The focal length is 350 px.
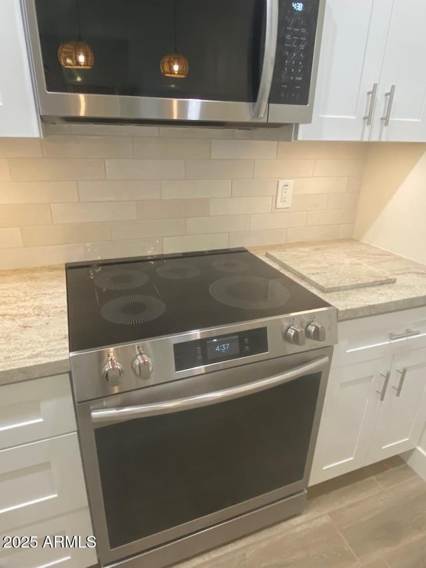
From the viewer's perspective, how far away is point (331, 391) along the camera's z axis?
1.23 metres

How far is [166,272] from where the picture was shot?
4.36ft

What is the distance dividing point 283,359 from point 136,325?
441 millimetres

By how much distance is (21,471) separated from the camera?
913 mm

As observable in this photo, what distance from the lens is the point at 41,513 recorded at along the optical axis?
3.19 ft

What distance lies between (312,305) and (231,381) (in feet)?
1.11

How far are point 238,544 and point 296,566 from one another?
0.22 metres

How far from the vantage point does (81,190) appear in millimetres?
1277

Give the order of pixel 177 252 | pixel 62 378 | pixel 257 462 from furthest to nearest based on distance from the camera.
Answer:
pixel 177 252 → pixel 257 462 → pixel 62 378

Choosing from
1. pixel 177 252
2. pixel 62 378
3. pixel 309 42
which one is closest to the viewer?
pixel 62 378

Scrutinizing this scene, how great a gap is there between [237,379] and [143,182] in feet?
2.69

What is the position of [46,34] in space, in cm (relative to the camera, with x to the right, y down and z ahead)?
(-38, -57, 80)

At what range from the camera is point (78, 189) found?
1.27m

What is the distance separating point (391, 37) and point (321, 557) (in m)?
1.81

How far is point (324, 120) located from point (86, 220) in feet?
2.99

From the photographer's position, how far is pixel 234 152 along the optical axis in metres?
1.43

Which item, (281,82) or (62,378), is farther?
(281,82)

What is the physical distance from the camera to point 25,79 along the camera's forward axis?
2.78ft

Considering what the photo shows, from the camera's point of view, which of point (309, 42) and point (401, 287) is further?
point (401, 287)

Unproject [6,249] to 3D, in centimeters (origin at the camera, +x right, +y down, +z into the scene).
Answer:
(-74, -12, 126)

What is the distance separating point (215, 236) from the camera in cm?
154

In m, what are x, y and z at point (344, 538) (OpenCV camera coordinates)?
(0.51, 0.98, 1.36)
